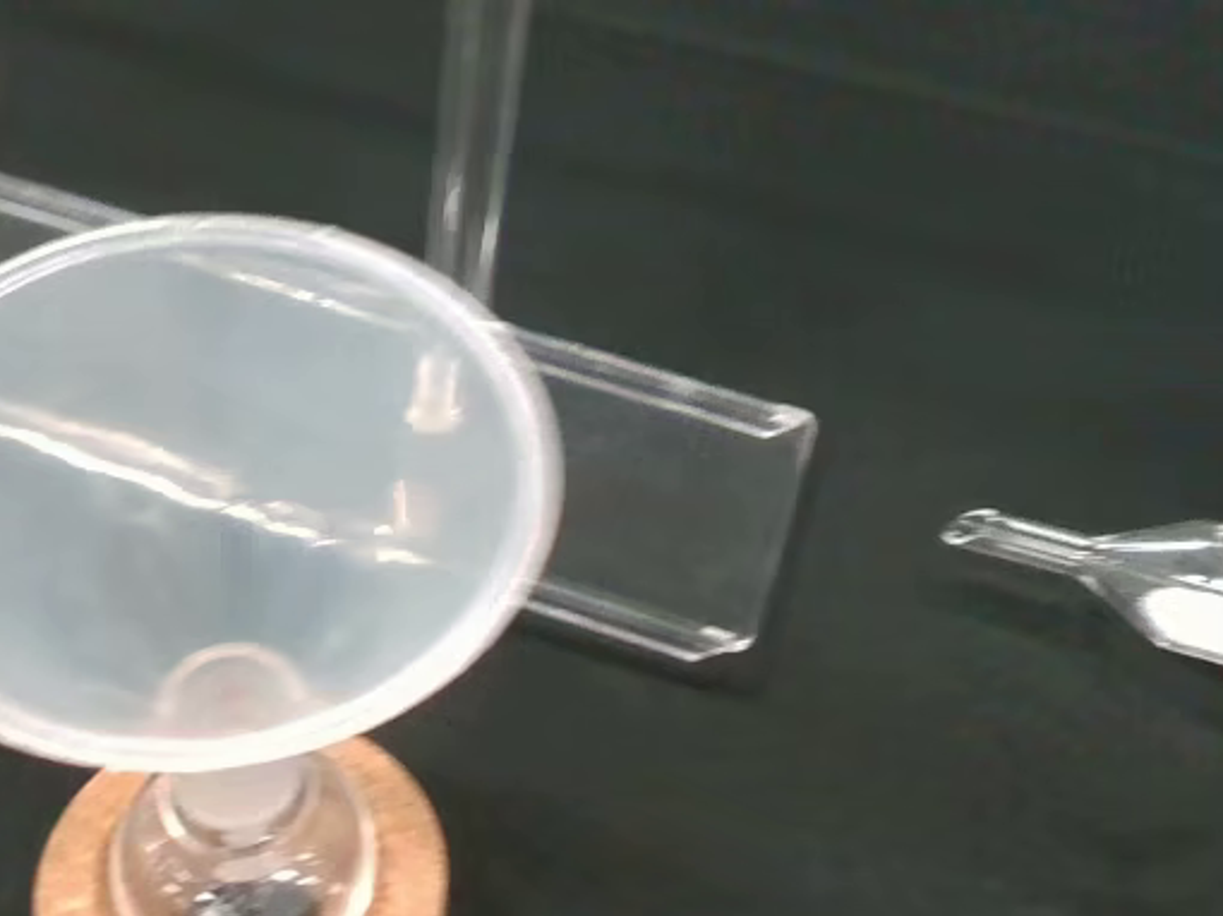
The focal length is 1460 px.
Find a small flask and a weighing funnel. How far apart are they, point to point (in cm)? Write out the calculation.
Small flask: at (236, 876), depth ≈ 27.3 cm
Weighing funnel: at (1142, 581), depth ≈ 39.5 cm
Gap across the image ≈ 22.8 cm
Depth gap = 39.5 − 27.3 = 12.2 cm
Straight-line distance = √(gap across the image² + depth gap²) = √(22.8² + 12.2²) = 25.9 cm
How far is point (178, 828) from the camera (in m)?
0.272
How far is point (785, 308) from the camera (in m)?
0.471
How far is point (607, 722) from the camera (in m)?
0.356
